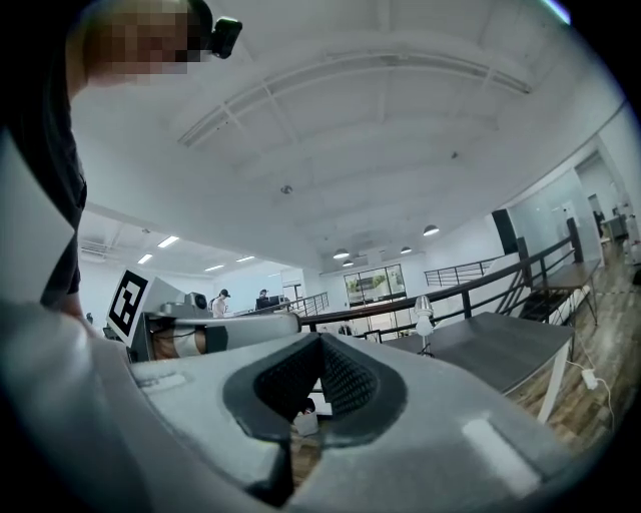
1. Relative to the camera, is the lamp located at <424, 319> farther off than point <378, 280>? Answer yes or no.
no
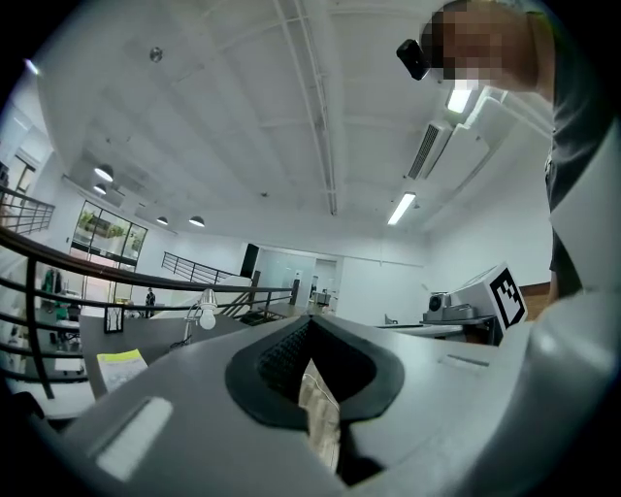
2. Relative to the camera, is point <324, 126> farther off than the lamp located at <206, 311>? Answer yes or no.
yes
